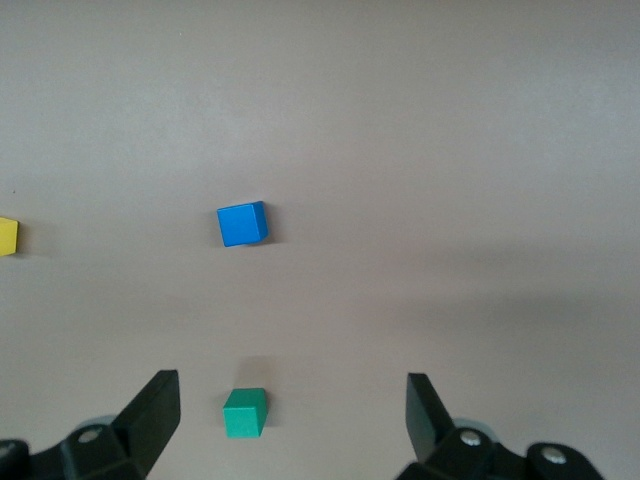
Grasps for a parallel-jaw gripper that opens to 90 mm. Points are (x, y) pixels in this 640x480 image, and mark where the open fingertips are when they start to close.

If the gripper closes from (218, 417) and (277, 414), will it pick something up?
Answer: Yes

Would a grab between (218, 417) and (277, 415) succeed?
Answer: Yes

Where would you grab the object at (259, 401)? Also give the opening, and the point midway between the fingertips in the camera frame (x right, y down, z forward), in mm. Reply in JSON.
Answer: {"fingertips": [[217, 410], [275, 406]], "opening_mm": 88, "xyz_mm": [-111, 245, 565]}

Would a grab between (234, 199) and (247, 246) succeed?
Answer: Yes

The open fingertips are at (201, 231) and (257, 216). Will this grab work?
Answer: No

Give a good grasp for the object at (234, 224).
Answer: [[245, 194], [248, 249]]

